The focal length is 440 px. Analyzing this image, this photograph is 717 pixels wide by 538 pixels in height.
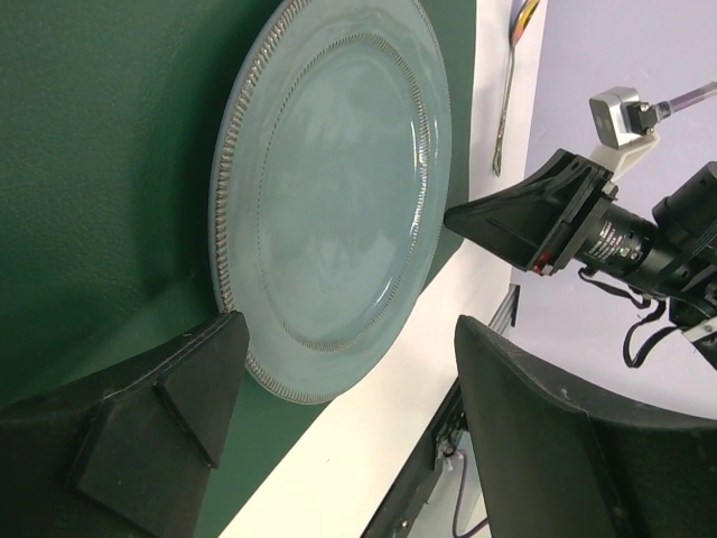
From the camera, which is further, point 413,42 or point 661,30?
point 661,30

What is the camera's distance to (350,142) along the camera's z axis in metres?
0.230

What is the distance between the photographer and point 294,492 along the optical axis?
0.280 meters

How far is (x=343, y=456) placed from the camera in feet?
1.091

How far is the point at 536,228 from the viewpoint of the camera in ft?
1.180

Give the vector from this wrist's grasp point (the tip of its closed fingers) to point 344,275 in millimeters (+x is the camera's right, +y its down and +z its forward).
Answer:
(-6, -15, 106)

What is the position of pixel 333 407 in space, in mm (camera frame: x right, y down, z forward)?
(-21, 92, 301)

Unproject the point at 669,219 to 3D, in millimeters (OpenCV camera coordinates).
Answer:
(241, -43, 342)

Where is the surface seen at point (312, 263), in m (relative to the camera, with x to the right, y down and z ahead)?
(-0.026, -0.005, 0.226)

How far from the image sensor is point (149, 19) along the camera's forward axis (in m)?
0.134

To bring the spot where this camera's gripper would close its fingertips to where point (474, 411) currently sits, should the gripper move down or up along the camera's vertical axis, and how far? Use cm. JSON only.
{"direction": "down", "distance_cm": 2.3}

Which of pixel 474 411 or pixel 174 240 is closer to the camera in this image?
pixel 474 411

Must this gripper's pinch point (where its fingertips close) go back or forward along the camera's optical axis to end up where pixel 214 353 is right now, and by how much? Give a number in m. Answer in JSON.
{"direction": "back", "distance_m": 0.032}

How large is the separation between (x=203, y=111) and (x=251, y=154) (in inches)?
0.87

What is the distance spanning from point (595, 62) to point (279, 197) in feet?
2.063

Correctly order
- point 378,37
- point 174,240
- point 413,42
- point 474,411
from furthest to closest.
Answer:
point 413,42
point 378,37
point 174,240
point 474,411

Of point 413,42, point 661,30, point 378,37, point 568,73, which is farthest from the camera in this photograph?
point 568,73

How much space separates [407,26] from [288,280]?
146mm

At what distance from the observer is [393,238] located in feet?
0.978

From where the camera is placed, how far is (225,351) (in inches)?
4.95

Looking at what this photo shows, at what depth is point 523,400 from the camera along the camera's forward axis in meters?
0.084

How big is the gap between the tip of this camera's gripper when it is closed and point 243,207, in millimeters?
61

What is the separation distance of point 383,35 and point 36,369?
8.01 inches

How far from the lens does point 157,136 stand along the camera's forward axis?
145 mm

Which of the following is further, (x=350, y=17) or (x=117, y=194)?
(x=350, y=17)

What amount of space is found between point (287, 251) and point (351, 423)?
177 mm

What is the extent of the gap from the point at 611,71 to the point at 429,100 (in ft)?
1.618
